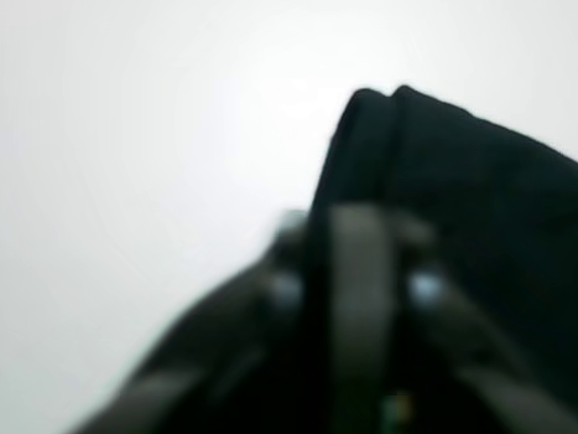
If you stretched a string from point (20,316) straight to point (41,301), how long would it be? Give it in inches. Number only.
0.2
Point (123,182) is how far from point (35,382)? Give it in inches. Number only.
1.8
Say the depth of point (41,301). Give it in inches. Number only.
5.5
